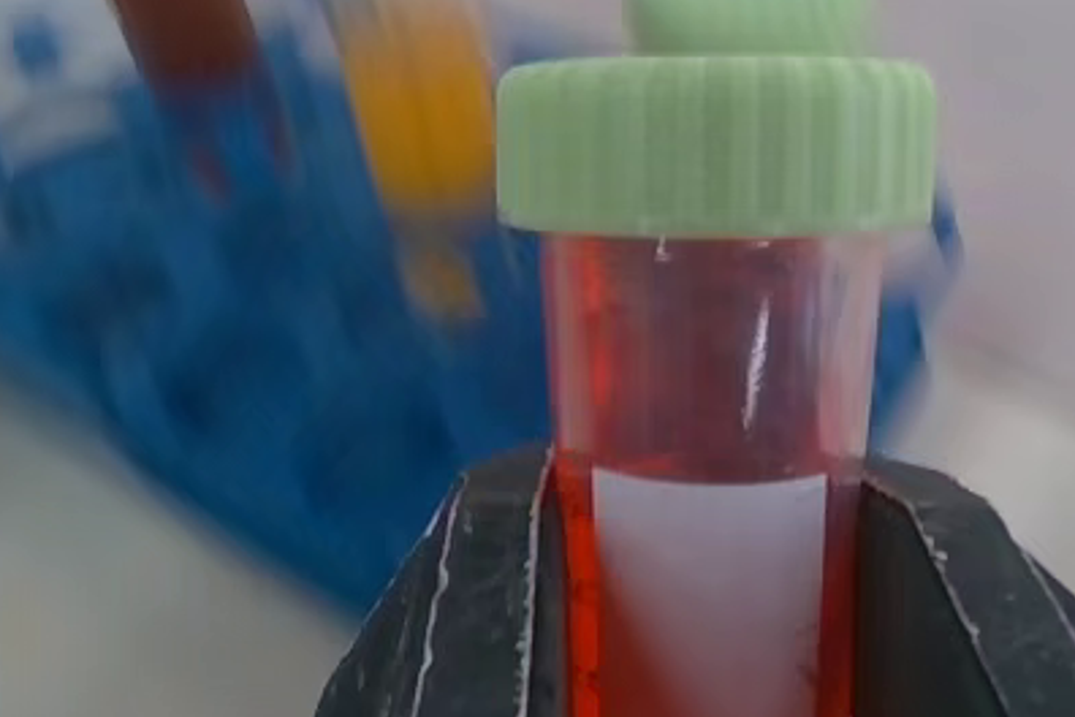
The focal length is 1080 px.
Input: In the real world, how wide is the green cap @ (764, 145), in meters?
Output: 0.012m.
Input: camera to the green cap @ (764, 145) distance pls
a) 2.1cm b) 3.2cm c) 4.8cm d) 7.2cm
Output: d
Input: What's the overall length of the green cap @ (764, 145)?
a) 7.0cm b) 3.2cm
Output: b
